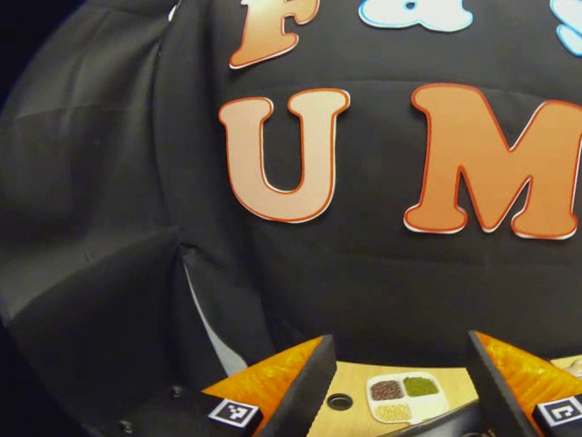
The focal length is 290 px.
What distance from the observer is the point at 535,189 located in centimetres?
34.0

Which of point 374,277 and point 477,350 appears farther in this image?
point 374,277

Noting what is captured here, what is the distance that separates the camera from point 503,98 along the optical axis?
328 mm

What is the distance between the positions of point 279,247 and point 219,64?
51.4cm

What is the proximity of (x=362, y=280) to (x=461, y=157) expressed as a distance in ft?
1.113

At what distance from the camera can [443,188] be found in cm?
41.8

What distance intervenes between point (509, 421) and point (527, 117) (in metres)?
0.502

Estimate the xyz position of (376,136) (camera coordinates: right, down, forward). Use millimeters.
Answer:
(140, -163, 450)

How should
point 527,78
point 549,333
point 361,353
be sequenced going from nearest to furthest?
point 527,78 → point 549,333 → point 361,353

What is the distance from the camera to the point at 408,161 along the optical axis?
0.437 metres

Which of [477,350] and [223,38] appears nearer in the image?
[477,350]

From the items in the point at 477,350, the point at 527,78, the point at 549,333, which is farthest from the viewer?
the point at 549,333

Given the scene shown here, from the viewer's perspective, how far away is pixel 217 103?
60.1cm

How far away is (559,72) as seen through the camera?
0.847 ft

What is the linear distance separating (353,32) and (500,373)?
587mm

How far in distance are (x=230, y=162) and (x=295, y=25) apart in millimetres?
365

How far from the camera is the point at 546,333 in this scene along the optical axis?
1.272 feet

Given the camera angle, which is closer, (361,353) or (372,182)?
(372,182)

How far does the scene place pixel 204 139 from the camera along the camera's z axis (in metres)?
0.660

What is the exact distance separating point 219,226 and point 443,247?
54.6cm

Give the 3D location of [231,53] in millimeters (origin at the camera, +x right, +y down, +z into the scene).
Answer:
(-181, -420, 544)

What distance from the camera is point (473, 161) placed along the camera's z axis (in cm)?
38.0

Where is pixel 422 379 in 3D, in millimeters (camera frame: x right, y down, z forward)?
(238, 390, 451)
